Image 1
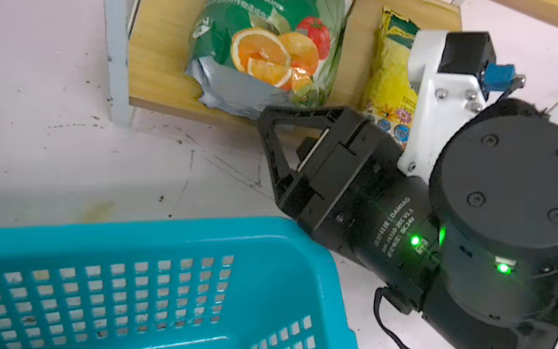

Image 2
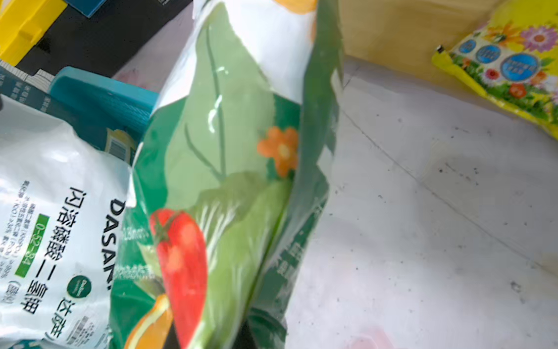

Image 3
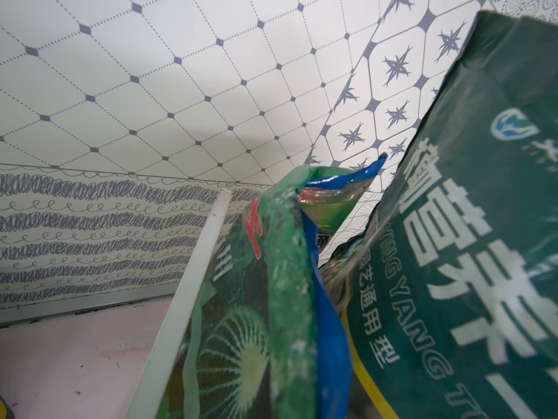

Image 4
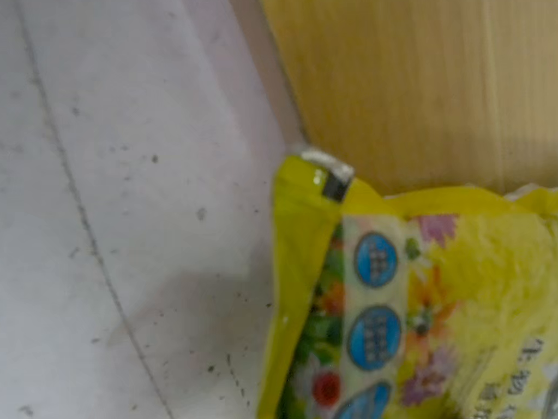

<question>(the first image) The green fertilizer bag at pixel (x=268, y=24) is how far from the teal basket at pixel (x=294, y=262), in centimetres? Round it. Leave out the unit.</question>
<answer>15</answer>
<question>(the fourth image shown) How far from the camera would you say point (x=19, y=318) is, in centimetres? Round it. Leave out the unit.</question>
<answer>9</answer>
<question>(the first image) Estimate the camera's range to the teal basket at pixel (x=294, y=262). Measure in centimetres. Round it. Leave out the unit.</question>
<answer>27</answer>
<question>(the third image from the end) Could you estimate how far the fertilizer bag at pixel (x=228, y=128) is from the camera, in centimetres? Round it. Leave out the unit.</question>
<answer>8</answer>
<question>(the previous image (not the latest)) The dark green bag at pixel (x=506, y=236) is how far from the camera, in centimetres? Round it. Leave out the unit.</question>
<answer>8</answer>
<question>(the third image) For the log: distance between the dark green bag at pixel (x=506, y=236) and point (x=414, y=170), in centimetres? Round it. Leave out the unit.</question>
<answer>6</answer>
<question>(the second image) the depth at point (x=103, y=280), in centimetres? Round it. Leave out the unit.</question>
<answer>26</answer>
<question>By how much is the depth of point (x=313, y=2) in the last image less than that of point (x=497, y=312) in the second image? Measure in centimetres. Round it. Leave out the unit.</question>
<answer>13</answer>
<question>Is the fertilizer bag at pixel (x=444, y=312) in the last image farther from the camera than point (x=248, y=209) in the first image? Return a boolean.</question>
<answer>false</answer>
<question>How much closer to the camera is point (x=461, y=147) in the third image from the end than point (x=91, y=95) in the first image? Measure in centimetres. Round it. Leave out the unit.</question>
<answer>14</answer>
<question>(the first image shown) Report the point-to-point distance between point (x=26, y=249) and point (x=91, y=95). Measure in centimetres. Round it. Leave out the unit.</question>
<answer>18</answer>
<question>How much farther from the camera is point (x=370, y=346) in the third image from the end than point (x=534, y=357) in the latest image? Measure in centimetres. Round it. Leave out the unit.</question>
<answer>16</answer>
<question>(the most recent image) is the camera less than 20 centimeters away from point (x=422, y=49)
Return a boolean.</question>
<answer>true</answer>
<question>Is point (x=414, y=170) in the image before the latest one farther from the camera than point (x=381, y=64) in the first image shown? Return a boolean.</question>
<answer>false</answer>
